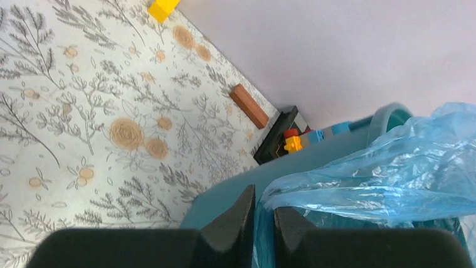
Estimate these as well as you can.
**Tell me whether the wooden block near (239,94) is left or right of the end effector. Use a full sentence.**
Relative to the end effector, the wooden block near (239,94) falls on the left.

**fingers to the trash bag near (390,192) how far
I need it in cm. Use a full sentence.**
Distance from the claw tips to the trash bag near (390,192) is estimated at 6.6 cm.

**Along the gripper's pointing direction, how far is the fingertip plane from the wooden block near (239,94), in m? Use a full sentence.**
In the pointing direction, the distance still to close between the jaws and the wooden block near (239,94) is 0.308 m.

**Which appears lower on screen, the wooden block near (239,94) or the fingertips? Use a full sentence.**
The fingertips are lower in the picture.

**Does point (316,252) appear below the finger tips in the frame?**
Yes.

